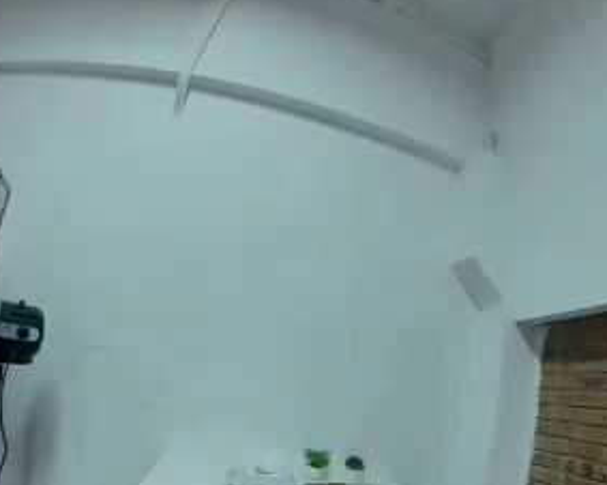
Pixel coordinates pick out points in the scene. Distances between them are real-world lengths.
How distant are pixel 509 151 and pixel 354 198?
79.8cm

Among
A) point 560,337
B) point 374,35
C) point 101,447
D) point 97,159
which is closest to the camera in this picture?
point 101,447

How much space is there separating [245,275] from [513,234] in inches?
41.83

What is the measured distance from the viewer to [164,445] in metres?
0.809

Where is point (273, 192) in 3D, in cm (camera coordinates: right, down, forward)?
(-10.8, -18.4, 120.2)

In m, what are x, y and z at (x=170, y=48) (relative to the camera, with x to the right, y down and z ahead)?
(-0.549, -0.840, 1.298)

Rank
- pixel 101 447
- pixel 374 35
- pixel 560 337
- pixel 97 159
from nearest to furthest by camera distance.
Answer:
1. pixel 101 447
2. pixel 560 337
3. pixel 97 159
4. pixel 374 35

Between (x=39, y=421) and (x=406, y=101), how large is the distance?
187.0 centimetres

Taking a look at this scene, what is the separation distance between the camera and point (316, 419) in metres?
0.930

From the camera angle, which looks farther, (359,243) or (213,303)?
(359,243)

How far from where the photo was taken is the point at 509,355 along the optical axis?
996mm

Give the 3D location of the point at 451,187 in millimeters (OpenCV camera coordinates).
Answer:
(654, -265, 1408)

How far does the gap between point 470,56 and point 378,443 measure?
2.073m

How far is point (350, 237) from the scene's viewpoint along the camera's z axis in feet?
3.943

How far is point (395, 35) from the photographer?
63.81 inches

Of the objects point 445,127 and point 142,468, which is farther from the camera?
point 445,127

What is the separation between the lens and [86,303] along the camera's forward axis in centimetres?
92.6

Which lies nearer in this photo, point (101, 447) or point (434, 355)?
point (101, 447)

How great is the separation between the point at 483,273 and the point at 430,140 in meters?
0.633

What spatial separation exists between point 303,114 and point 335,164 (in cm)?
25.7

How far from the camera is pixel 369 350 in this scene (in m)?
1.054

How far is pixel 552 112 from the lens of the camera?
1.167 meters

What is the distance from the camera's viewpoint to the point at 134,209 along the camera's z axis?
1.075m
